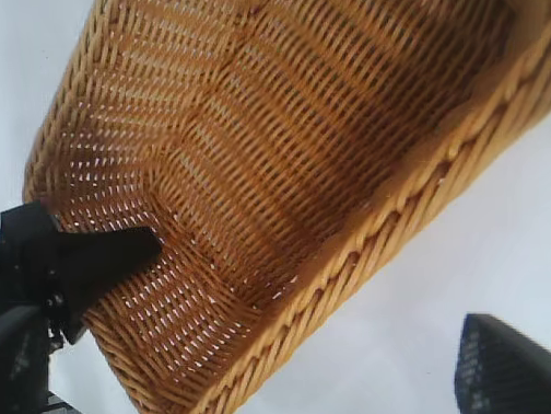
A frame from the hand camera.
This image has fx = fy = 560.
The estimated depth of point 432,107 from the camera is 27.6 centimetres.
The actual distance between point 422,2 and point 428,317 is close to 15.7 centimetres.
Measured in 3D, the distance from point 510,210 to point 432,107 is 6.0 centimetres.
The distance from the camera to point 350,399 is 34.1 centimetres.
